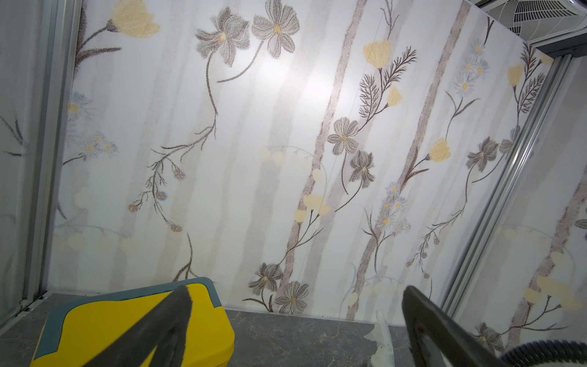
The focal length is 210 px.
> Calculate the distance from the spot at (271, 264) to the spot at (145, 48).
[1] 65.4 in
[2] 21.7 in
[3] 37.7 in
[2] 21.7 in
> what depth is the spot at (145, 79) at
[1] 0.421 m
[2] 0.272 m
[1] 0.421 m
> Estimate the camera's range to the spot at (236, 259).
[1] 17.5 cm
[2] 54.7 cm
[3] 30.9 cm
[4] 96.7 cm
[2] 54.7 cm
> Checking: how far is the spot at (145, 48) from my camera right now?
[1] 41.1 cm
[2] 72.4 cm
[1] 41.1 cm
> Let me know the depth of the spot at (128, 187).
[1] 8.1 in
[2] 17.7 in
[2] 17.7 in
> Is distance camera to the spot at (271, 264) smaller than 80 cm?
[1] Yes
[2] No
[1] Yes
